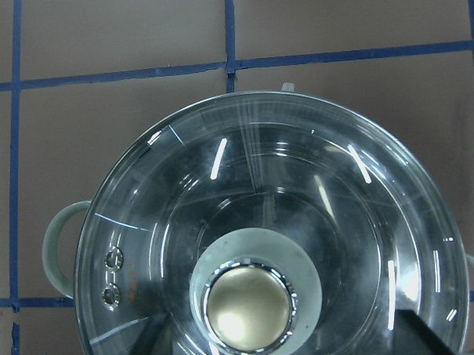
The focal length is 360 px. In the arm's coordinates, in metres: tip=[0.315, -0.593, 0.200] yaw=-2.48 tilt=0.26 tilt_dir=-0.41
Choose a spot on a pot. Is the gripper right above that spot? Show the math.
Pot: at (263, 280)
Spot straight below the gripper: (279, 321)
Error right in the image ≈ -0.006 m
Error up in the image ≈ 0.018 m
Image right, in the arm's axes = (cos(yaw), sin(yaw)) = (cos(-2.48), sin(-2.48)) = (-0.789, -0.614)
Image up, in the arm's axes = (-sin(yaw), cos(yaw)) = (0.614, -0.789)
Move = error right × image right + error up × image up = -0.006 × (-0.789, -0.614) + 0.018 × (0.614, -0.789) = (0.016, -0.011) m
New position = tip + move = (0.315, -0.593) + (0.016, -0.011) = (0.331, -0.604) m
Distance to move = √(0.016² + (-0.011)²) = 0.019 m
Lined up (within 0.02 m)? 0.019 < 0.02, so yes
